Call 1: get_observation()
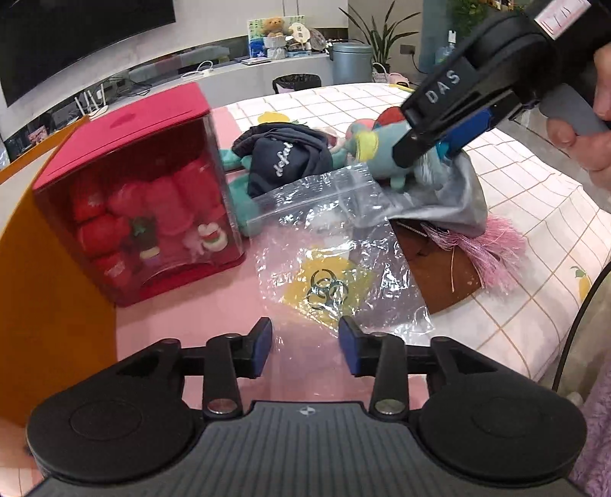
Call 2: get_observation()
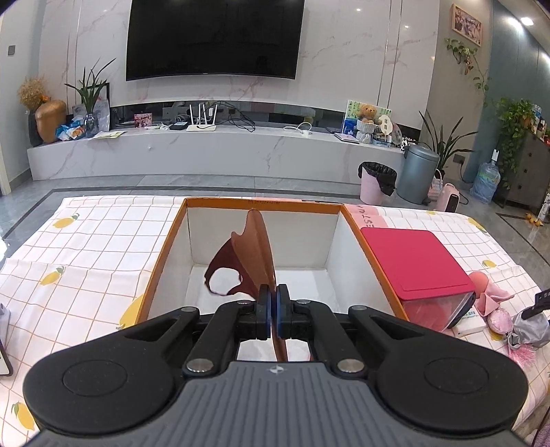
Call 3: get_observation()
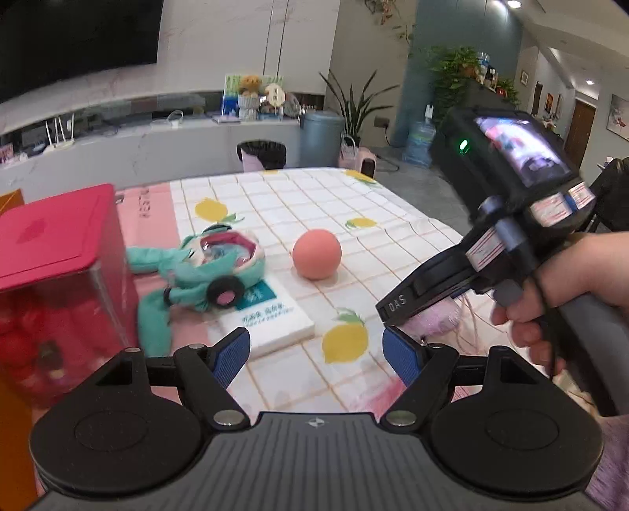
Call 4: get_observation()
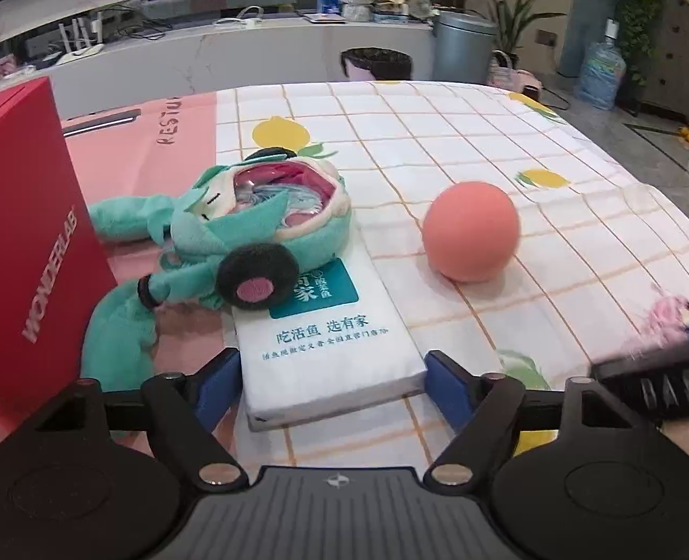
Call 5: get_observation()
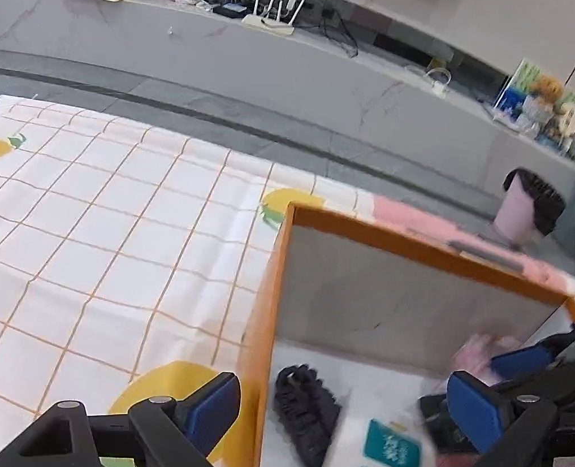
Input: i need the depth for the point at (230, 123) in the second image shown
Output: roughly 65.0 inches
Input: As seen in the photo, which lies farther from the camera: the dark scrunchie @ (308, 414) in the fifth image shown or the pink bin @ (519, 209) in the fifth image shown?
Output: the pink bin
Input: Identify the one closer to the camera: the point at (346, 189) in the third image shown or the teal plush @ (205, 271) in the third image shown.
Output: the teal plush @ (205, 271) in the third image shown
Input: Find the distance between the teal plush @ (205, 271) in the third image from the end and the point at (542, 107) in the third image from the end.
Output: roughly 201.4 inches
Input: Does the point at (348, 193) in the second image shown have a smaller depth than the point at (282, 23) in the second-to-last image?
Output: no
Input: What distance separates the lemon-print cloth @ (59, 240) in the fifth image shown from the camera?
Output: roughly 11.5 inches
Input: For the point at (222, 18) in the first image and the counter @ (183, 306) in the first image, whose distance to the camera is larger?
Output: the point at (222, 18) in the first image
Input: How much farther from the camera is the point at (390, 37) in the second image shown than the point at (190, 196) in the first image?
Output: 46.8 inches
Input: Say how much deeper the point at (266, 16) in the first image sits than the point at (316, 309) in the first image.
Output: roughly 42.9 inches
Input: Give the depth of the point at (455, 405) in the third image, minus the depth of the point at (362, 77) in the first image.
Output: -51.3 inches
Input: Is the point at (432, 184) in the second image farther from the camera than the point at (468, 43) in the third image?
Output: no
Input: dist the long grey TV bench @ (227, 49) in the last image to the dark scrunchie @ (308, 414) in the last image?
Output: roughly 57.3 inches
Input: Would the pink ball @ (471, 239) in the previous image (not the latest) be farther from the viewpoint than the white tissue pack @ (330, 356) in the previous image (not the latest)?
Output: yes
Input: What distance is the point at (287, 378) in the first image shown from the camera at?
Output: roughly 6.1 inches
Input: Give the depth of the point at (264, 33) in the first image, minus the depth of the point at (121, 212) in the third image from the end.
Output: 38.3 inches
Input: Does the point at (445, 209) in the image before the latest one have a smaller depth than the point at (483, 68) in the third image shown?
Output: yes
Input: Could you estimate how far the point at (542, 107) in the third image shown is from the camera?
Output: roughly 117.9 inches
